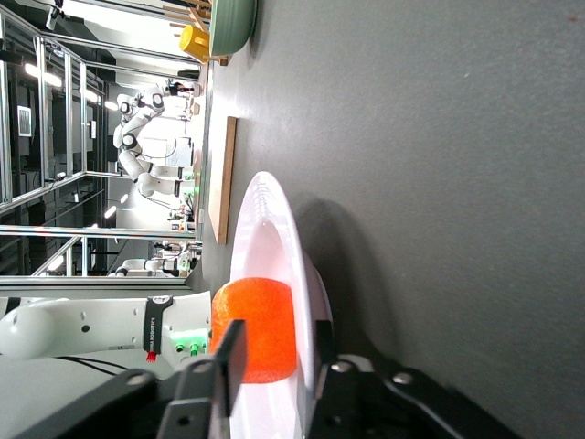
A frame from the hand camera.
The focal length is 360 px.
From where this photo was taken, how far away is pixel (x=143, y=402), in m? About 0.109m.
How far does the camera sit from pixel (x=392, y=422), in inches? About 4.1in.
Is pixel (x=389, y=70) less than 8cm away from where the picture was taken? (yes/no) No.
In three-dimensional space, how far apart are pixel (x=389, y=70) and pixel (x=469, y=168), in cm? About 6.9cm.
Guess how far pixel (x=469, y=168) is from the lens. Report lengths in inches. About 4.2in.
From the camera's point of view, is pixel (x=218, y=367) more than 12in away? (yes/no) No.
